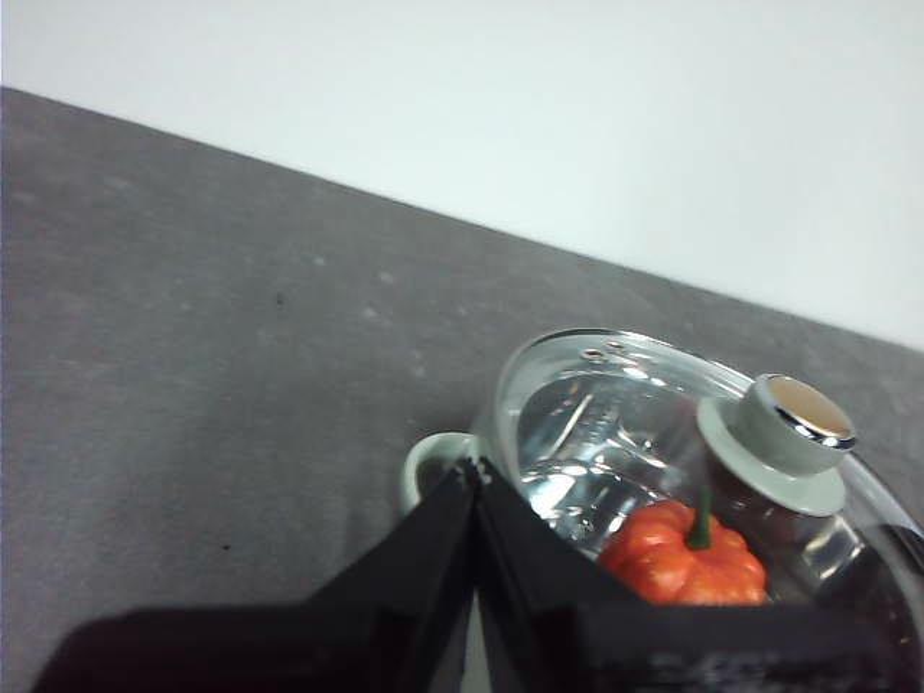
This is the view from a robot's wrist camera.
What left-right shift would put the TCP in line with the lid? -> 84 millimeters right
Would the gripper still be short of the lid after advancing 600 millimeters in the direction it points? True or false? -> false
